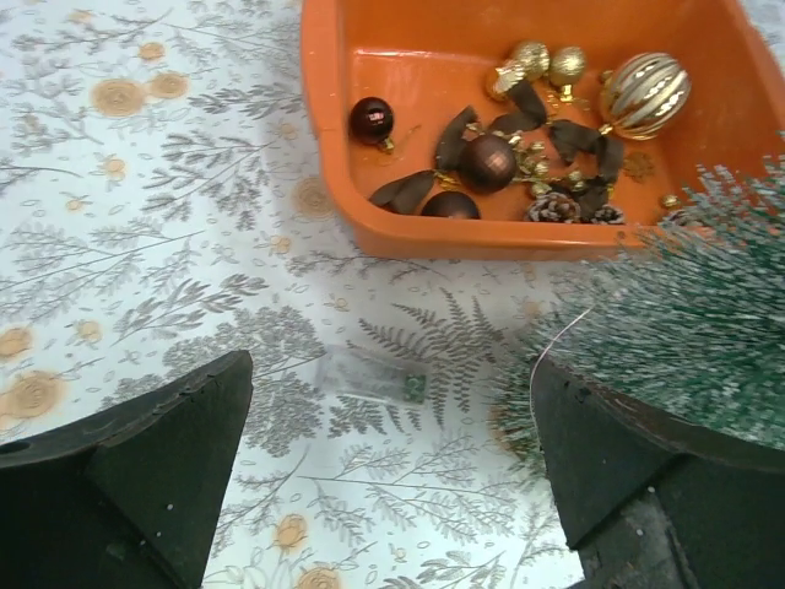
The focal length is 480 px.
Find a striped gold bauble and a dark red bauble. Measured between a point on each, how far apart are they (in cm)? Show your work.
Striped gold bauble: pixel (650, 86), depth ≈ 41.9 cm
Dark red bauble: pixel (372, 119), depth ≈ 38.7 cm
Gap across the image ≈ 24.9 cm
Depth gap = 41.9 − 38.7 = 3.2 cm
Distance = √(gap across the image² + depth gap²) = √(24.9² + 3.2²) = 25.1 cm
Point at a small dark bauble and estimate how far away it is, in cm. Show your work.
Position in the image: (488, 166)
Opposite edges: (459, 173), (514, 155)
Size in pixels = √((514 − 459)² + (173 − 155)²) = 58 px
True size ≈ 4.7 cm
Depth = focal length × true size ÷ size in pixels = 480 × 4.7 ÷ 58 = 38.9 cm
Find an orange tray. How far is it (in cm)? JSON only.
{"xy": [415, 54], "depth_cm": 45.8}
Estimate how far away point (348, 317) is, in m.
0.364
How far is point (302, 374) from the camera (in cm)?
34.2
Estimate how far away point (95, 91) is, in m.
0.386
